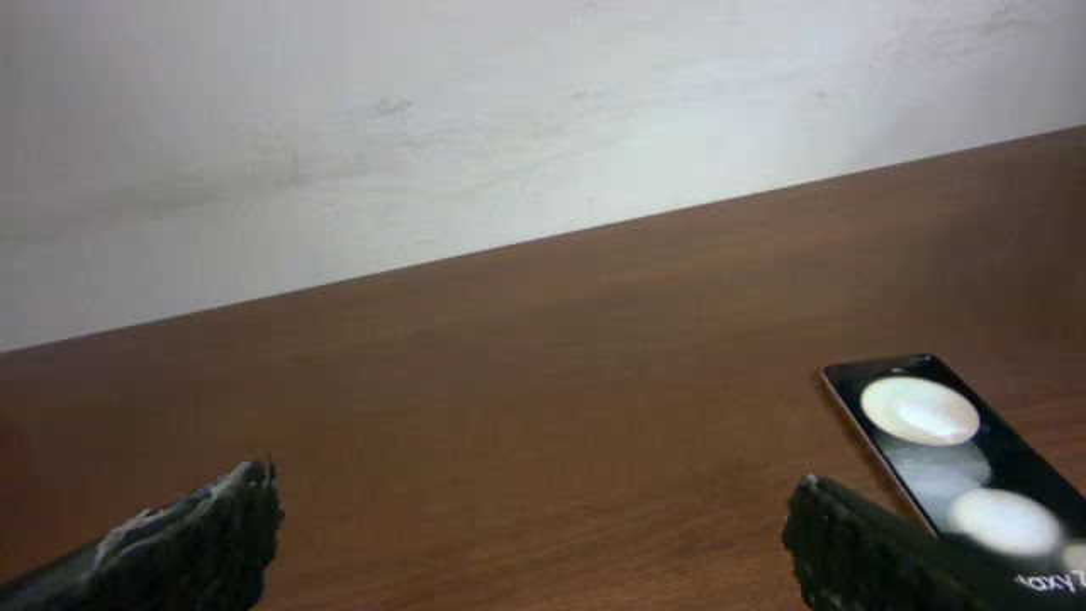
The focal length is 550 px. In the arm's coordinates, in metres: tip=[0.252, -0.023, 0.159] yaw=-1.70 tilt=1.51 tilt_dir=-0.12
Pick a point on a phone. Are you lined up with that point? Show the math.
Phone: pixel (996, 501)
Spot straight below the gripper: below the image
Gap right in the image ≈ 0.188 m
Gap up in the image ≈ 0.113 m
Image right, in the arm's axes = (cos(yaw), sin(yaw)) = (cos(-1.70), sin(-1.70)) = (-0.129, -0.992)
Image up, in the arm's axes = (-sin(yaw), cos(yaw)) = (0.992, -0.129)
Move = gap right × image right + gap up × image up = 0.188 × (-0.129, -0.992) + 0.113 × (0.992, -0.129) = (0.088, -0.201) m
Target = tip + move = (0.252, -0.023) + (0.088, -0.201) = (0.340, -0.224) m
Length of the move = √(0.088² + (-0.201)²) = 0.219 m
Lined up (within 0.02 m)? 0.219 ≥ 0.02, so no
